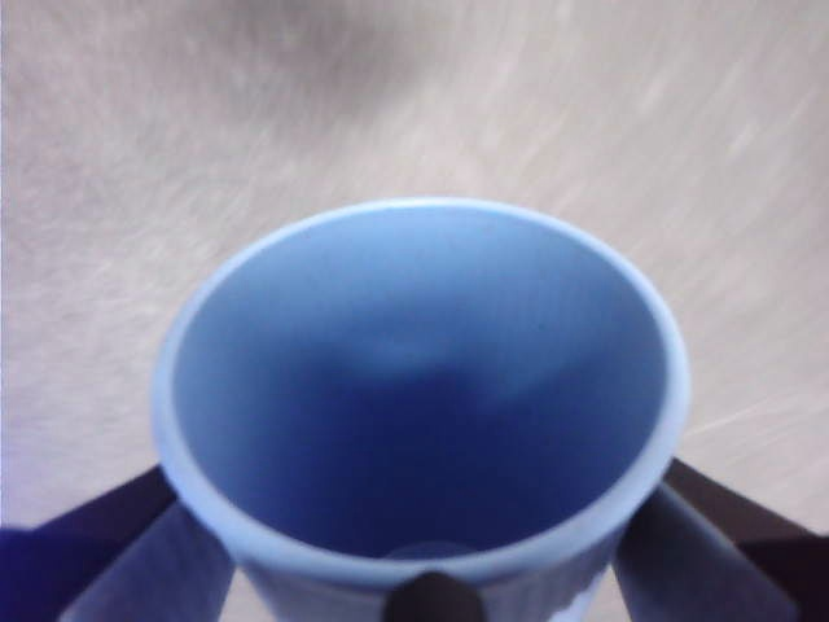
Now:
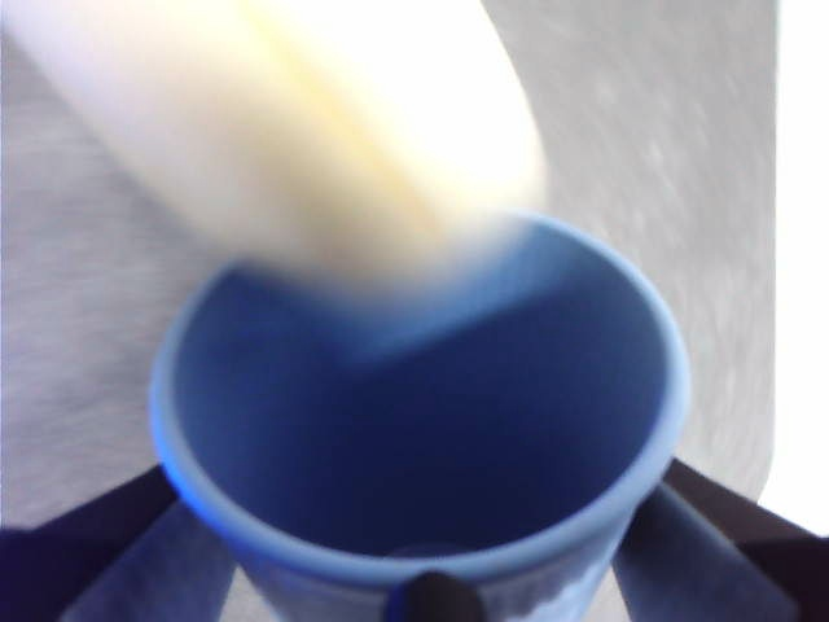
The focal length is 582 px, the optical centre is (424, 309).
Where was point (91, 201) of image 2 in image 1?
[118, 350]
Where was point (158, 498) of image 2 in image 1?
on the gripper
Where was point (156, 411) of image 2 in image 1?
on the gripper
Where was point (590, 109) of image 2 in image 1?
[637, 121]
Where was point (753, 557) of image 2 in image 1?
on the gripper
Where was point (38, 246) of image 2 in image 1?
[77, 402]
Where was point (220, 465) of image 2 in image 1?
on the gripper
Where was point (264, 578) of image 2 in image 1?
on the gripper
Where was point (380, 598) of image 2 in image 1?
on the gripper
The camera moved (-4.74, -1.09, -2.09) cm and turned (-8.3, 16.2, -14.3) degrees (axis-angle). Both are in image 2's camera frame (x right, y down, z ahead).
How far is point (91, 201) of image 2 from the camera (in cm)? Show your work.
In image 1: (118, 350)
Lens distortion: small
With the camera's turn undone = (118, 350) rotated by (8.3, -16.2, 14.3) degrees = (-130, 146)
Shift in x = -130 − 91 = -221 px
Pixels from centre = -130 − 424 = -554 px
Depth = (focal length × move right − pixels from centre × move ahead) ÷ shift = (582 × (-4.74) − (-554) × (-2.09)) ÷ (-221) = (-2758.68 − 1157.86) ÷ (-221) = -3916.54 ÷ (-221) = 17.7 cm
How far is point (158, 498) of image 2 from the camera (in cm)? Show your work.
In image 1: it moves with the camera, so can't triangulate
Depth ≈ 8.0 cm
